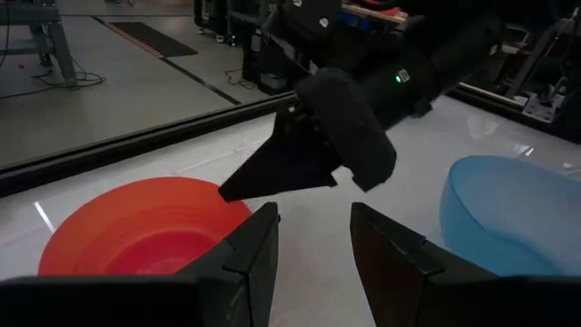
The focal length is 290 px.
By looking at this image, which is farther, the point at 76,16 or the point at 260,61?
the point at 76,16

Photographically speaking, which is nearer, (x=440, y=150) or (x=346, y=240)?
(x=346, y=240)

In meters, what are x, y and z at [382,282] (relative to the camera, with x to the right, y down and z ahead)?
(0.024, 0.031, 0.078)

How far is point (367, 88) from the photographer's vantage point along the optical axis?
17.9 cm

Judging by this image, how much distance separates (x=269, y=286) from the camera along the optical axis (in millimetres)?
83

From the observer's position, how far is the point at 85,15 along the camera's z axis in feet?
12.913

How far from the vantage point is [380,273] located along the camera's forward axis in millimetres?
79

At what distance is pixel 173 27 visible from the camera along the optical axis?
4.153 meters

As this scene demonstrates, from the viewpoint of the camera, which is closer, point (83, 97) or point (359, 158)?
point (359, 158)

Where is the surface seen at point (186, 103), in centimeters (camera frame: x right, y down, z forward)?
(-85.8, -51.3, 236.6)

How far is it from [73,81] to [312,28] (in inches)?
114.63

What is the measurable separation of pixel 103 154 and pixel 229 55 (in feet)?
11.593

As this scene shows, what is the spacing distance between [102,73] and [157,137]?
2861mm

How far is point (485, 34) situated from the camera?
0.181 m

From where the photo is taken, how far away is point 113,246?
0.663ft

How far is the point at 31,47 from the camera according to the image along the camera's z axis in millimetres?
2446

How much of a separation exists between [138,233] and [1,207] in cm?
12.3

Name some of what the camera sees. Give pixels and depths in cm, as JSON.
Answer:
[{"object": "orange bowl", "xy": [127, 226], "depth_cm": 21.1}]
